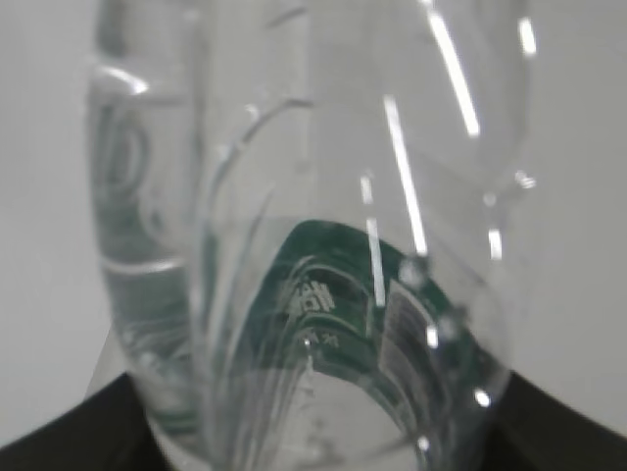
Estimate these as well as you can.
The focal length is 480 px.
What is the true 3D distance from the spot at pixel x=538, y=43 to the spot at pixel x=5, y=333? In inches, please. Just the number.

17.9

Need depth of the spot at pixel x=73, y=311 from the camera. In inches, please. Just the number.

17.8

Quick one: depth of the spot at pixel x=538, y=43? In inches, please. Just the number.

14.3

Which one is more in the foreground, the spot at pixel x=5, y=333 or the spot at pixel x=73, y=199?

spot at pixel x=5, y=333

Assess if the spot at pixel x=602, y=319 is at a larger distance from the camera than the spot at pixel x=93, y=240. Answer yes or no.

No.

What's the camera depth reading for the spot at pixel x=31, y=59? In inches, please. Just the number.

14.6

